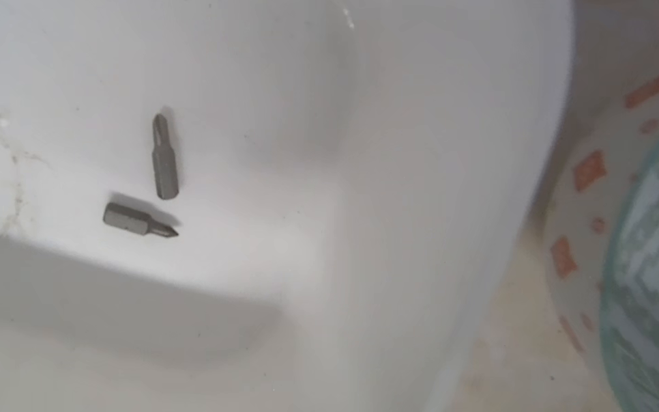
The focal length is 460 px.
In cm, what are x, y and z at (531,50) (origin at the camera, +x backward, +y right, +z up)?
(-10.3, 3.8, 2.9)

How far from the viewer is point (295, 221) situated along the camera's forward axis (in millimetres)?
164

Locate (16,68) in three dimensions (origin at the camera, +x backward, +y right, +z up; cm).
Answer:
(-12.1, -9.6, 4.0)

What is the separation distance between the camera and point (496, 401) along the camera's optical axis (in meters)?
0.212

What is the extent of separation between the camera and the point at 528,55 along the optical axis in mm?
103

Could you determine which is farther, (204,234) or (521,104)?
(204,234)

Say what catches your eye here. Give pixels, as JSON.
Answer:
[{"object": "storage box", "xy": [437, 91]}]

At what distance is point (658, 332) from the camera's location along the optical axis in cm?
19.9

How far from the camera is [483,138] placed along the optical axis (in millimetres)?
113

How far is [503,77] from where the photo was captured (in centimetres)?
10.7

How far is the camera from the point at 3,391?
124mm

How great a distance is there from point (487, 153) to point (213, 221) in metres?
0.085

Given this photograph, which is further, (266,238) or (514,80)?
(266,238)

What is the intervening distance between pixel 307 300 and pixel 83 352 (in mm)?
80

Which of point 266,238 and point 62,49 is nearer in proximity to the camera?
point 62,49

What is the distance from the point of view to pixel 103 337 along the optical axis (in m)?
0.151

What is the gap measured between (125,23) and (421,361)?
11.8 centimetres
